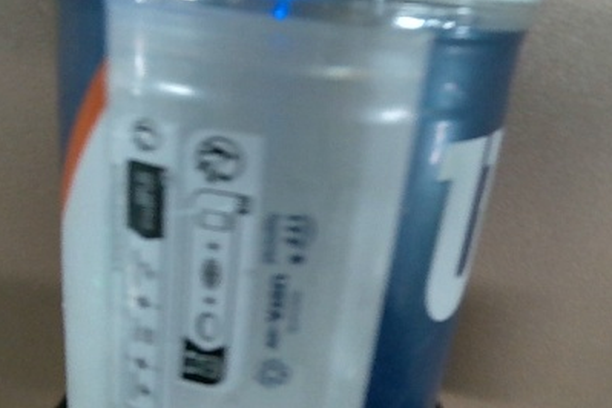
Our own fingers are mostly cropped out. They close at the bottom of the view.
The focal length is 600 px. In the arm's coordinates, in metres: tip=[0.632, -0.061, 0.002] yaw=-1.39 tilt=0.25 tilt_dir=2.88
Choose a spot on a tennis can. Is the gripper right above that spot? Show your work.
Tennis can: pixel (270, 266)
Spot straight below the gripper: (253, 396)
Offset right in the image ≈ 0.014 m
Offset up in the image ≈ 0.070 m
Image right, in the arm's axes = (cos(yaw), sin(yaw)) = (cos(-1.39), sin(-1.39)) = (0.180, -0.984)
Image up, in the arm's axes = (-sin(yaw), cos(yaw)) = (0.984, 0.180)
Move = offset right * image right + offset up * image up = 0.014 * (0.180, -0.984) + 0.070 * (0.984, 0.180) = (0.071, -0.001) m
Target = tip + move = (0.632, -0.061) + (0.071, -0.001) = (0.703, -0.062) m
Distance to move = sqrt(0.071^2 + (-0.001)^2) = 0.071 m
Lined up (within 0.02 m)? 0.071 >= 0.02, so no
